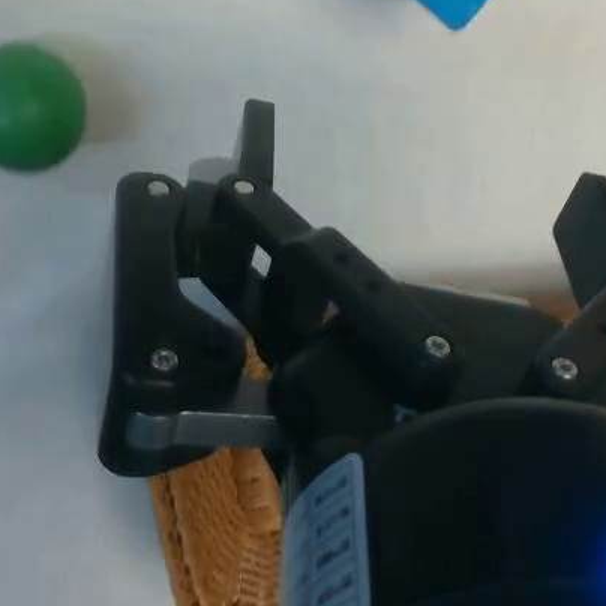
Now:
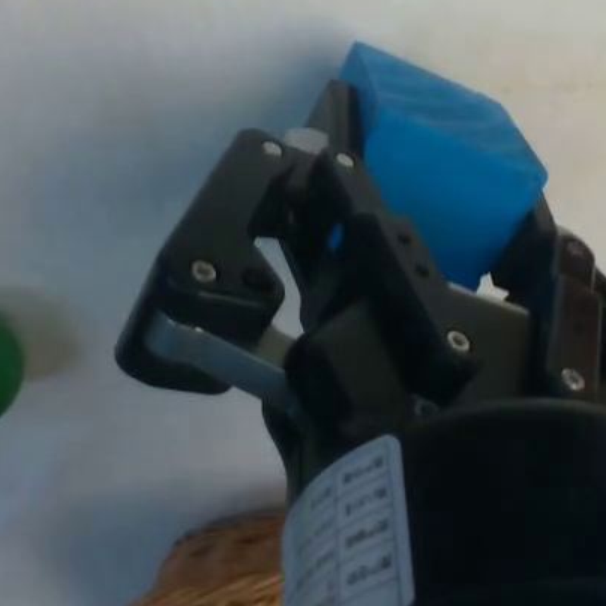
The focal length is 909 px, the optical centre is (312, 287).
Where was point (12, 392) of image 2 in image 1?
[74, 135]
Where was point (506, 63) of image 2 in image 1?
out of view
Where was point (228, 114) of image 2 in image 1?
out of view
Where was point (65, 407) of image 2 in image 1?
[117, 177]
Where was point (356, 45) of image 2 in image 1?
out of view
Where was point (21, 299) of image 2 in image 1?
[84, 54]
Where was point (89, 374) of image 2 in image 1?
[142, 143]
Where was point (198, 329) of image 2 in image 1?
moved
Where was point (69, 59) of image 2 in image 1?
out of view
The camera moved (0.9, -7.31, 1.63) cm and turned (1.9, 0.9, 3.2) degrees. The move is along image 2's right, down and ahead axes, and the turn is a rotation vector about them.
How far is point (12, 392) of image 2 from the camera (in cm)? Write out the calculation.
Same point in image 1: (74, 135)
Lens distortion: small
Without the rotation = (74, 135) rotated by (-1.9, -0.9, -3.2) degrees = (53, 179)
Disparity in y = 179 - 392 = -213 px
Pixels from centre = 179 - 287 = -108 px
Depth = (focal length * move down - pixels from centre * move ahead) / disparity = (909 * (-7.31) - (-108) * 1.63) / (-213) = (-6644.79 - (-176.04)) / (-213) = -6468.75 / (-213) = 30.4 cm
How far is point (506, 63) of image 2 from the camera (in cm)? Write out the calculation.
Same point in image 1: out of view, so can't triangulate
Estimated depth ≈ 29.0 cm
